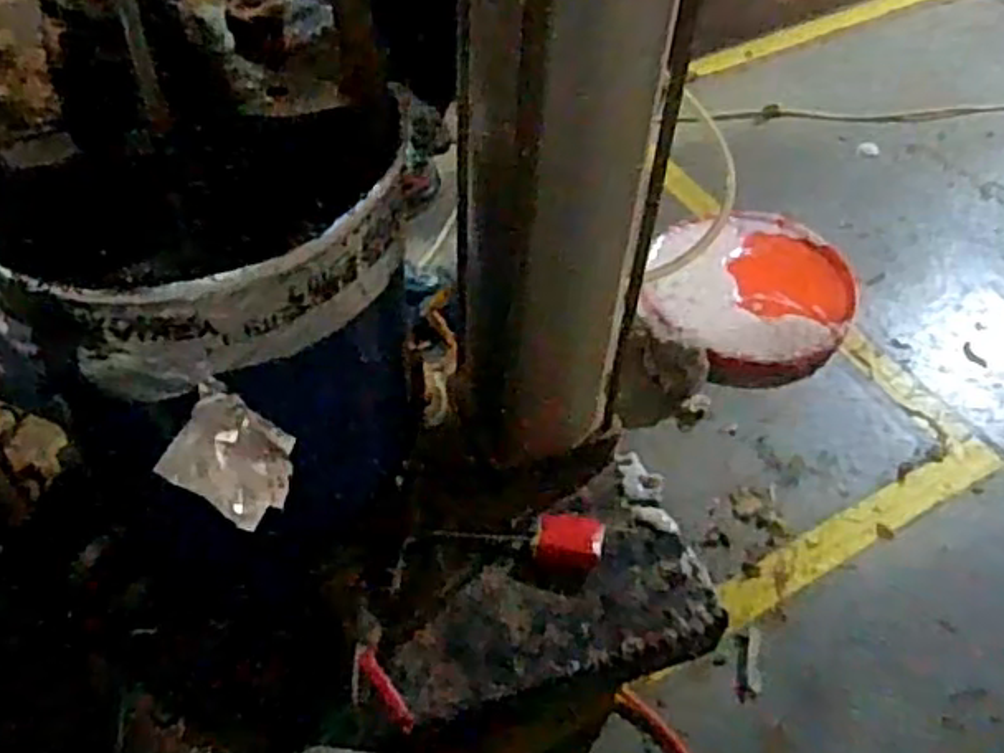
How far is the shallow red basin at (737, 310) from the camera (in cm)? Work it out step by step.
Edge pixels: (640, 300), (859, 300)
Actual span ~ 29.7 cm
Span in the image = 859 - 640 = 219 px
Focal length ~ 940 px
Depth = focal length * actual span / span in the image = 940 * 29.7 / 219 = 127.5 cm
